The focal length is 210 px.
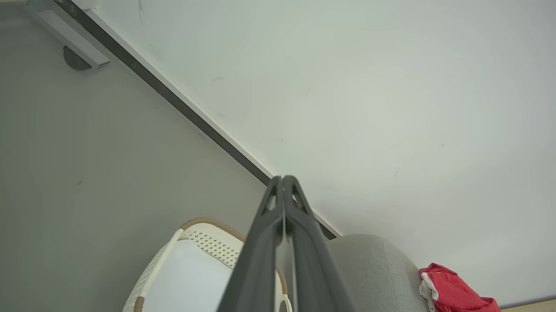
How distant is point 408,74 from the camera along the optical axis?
0.57 m

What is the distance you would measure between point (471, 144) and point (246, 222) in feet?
2.53

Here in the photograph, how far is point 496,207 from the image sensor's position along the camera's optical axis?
0.79 m

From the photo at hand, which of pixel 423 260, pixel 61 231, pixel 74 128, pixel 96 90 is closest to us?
pixel 61 231

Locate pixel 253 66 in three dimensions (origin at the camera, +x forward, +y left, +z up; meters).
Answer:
(0.613, 0.072, 0.289)

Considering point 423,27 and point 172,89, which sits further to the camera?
point 172,89

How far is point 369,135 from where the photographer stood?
27.29 inches

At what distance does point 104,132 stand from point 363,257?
765 millimetres

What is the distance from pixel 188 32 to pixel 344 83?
460mm

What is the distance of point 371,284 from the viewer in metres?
0.54

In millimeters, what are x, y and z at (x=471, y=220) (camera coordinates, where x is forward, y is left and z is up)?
(850, -801, -229)

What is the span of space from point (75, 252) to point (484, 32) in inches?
39.22

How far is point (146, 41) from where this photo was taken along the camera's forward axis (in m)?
0.61

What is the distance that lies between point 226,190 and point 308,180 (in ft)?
1.06

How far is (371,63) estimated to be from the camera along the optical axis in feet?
1.85

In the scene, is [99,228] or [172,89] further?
[172,89]

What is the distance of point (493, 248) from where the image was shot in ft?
3.05

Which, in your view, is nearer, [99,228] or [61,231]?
[61,231]

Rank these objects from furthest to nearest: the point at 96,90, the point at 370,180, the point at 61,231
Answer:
the point at 370,180
the point at 96,90
the point at 61,231

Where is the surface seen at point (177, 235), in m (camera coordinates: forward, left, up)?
(0.357, 0.173, -0.119)

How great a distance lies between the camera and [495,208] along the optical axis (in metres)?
0.80

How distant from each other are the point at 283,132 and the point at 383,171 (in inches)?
15.38

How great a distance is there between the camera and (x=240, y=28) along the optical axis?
55.7cm
